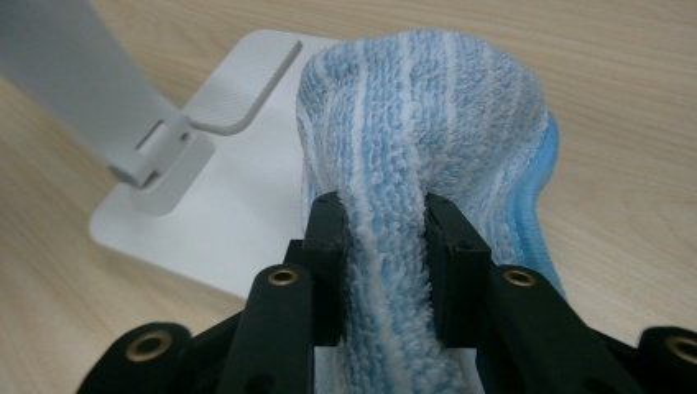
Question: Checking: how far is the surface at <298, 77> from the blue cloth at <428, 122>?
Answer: Approximately 15.3 cm

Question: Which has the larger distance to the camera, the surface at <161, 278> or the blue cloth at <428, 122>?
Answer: The surface at <161, 278>

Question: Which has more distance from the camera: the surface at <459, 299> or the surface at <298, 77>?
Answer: The surface at <298, 77>

